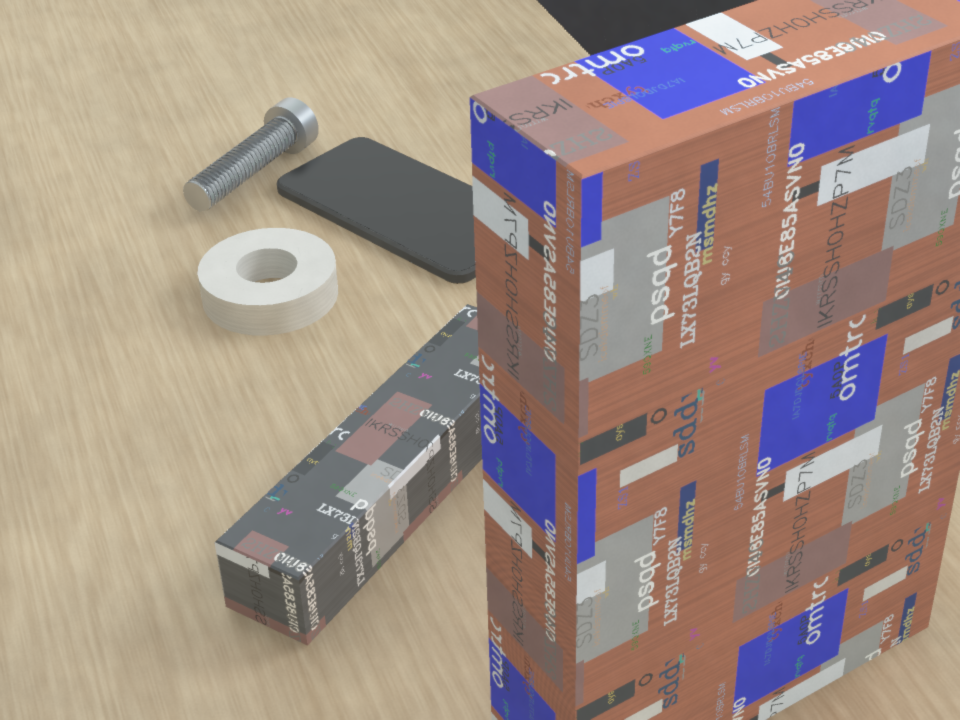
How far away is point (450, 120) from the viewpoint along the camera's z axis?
1007 mm

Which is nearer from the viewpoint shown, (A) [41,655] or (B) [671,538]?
(B) [671,538]

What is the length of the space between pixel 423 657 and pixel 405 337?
0.217m

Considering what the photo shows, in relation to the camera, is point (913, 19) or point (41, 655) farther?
point (41, 655)

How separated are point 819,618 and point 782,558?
0.049 m

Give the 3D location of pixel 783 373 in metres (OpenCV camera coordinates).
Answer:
(0.096, 0.004, 0.518)

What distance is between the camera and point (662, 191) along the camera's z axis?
0.444m

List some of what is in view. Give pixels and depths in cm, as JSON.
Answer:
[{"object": "phone", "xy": [391, 204], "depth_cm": 91.6}]

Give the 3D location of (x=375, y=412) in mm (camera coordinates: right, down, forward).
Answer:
(-46, 23, 722)

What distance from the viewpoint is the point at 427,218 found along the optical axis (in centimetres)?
90.3

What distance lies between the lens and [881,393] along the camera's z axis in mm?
555

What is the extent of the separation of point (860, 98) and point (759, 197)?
0.041 metres

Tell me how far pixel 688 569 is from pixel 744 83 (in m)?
0.170

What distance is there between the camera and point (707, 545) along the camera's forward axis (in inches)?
21.43

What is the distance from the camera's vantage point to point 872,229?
0.505 metres

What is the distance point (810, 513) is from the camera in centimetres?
57.0

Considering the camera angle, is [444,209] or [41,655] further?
[444,209]

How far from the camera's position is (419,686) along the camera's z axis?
25.46 inches
